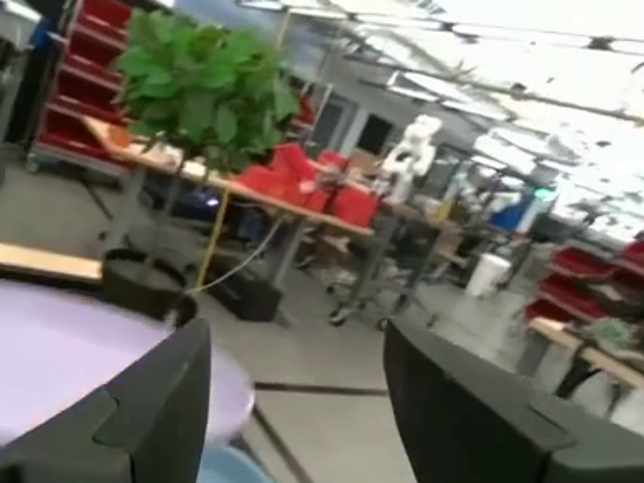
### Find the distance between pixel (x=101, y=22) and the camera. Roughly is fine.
From the viewpoint of this photo, pixel (x=101, y=22) is 11 ft away.

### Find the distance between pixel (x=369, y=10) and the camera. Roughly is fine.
From the viewpoint of this photo, pixel (x=369, y=10) is 15 ft away.

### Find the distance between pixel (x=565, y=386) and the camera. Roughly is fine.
From the viewpoint of this photo, pixel (x=565, y=386) is 9 ft away.

